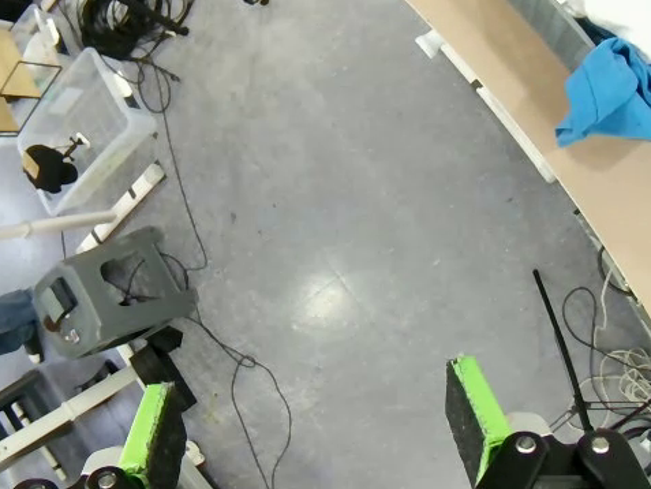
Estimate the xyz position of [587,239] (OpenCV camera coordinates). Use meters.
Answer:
(0.723, -0.010, 1.233)

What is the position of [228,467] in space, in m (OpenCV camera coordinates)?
(-0.368, 0.853, 1.731)

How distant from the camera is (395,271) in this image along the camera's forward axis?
1415 mm

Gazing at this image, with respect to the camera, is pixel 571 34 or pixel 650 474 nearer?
pixel 571 34

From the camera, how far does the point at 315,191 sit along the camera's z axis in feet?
4.762

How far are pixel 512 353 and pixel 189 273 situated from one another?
1073 mm

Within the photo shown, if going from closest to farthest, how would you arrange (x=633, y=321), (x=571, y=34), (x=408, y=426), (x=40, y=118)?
(x=571, y=34)
(x=633, y=321)
(x=408, y=426)
(x=40, y=118)

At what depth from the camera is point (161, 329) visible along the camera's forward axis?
1.647 meters

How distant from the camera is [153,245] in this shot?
1611mm

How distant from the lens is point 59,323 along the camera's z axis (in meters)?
1.320

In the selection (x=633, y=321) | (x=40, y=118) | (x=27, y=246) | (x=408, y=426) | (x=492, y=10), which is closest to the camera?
(x=492, y=10)

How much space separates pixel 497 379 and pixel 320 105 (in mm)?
963

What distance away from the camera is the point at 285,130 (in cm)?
145.1

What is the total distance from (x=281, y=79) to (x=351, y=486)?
4.486 ft

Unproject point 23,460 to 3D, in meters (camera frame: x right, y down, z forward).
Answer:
(-1.663, 1.208, 2.189)

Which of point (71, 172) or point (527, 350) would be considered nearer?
point (527, 350)

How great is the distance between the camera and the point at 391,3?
129.3 centimetres

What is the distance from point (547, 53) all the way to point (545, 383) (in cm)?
116.2

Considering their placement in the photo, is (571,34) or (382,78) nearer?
(571,34)

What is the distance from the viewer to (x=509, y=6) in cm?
43.8

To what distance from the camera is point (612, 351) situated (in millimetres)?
1247

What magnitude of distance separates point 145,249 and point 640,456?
1765 millimetres

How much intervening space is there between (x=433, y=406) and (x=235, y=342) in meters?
0.681
